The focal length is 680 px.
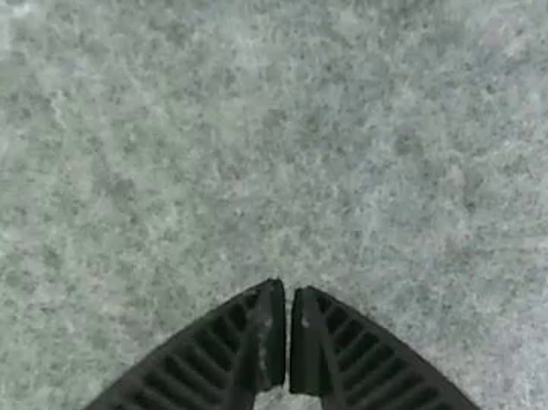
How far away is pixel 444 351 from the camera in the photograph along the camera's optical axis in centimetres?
13.5

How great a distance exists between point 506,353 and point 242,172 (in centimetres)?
6.4

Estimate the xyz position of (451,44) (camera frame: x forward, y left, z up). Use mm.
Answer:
(128, -34, 31)

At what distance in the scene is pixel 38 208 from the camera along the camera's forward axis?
0.430 ft

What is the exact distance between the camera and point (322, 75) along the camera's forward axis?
128mm

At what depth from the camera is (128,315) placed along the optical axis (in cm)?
13.4

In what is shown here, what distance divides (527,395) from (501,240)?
0.033 m

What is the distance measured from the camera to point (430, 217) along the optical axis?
132mm

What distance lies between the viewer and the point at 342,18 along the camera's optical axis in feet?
0.418

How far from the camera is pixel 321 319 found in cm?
11.7

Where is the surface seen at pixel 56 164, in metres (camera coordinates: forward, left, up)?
(0.130, 0.039, 0.007)

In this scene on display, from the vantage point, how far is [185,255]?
0.434 ft

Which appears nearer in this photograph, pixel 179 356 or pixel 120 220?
pixel 179 356

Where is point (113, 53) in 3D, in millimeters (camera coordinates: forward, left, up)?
(128, 29, 27)

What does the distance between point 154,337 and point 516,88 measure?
0.085 m

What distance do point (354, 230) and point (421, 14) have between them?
43 mm

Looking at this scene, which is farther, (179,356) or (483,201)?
(483,201)

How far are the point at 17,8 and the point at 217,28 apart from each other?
3.5 cm

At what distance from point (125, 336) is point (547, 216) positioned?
0.085 meters

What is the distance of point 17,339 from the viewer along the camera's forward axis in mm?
134
